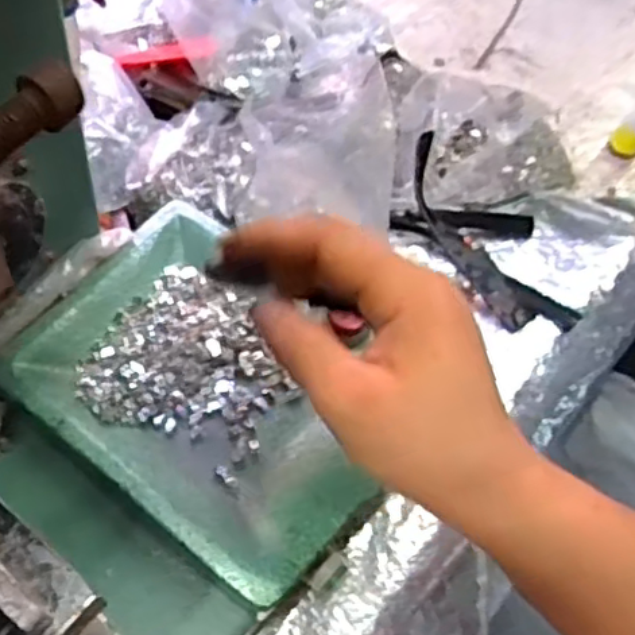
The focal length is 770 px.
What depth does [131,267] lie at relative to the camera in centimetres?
44.3

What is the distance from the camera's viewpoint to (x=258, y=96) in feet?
2.04

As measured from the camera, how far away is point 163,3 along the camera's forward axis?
24.59 inches

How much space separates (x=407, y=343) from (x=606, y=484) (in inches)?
26.17

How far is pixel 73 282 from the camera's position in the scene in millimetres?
422

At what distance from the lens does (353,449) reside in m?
0.30

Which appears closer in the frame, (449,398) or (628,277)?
(449,398)

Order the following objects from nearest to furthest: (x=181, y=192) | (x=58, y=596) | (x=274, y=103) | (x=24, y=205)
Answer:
(x=58, y=596) → (x=24, y=205) → (x=181, y=192) → (x=274, y=103)

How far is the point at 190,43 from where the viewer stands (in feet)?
2.02

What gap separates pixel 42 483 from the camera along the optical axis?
1.291 ft

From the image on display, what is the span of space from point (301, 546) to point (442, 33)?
55.8cm

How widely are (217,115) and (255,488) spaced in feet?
0.99

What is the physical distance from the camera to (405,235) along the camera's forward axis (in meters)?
0.59

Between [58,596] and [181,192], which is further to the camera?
[181,192]

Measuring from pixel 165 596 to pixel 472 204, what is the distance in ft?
1.28

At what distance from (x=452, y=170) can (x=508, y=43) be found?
0.23 metres

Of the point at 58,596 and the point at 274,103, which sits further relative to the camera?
the point at 274,103

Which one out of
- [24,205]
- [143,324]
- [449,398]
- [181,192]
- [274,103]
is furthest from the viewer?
[274,103]

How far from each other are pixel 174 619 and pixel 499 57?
605 mm

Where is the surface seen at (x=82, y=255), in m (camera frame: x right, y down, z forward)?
(-0.131, -0.034, 0.425)

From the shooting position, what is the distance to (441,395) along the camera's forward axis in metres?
0.29

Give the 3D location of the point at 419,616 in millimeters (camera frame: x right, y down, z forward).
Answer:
(82, 243, 625)

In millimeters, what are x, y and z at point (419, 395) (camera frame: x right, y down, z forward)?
(35, 30, 290)
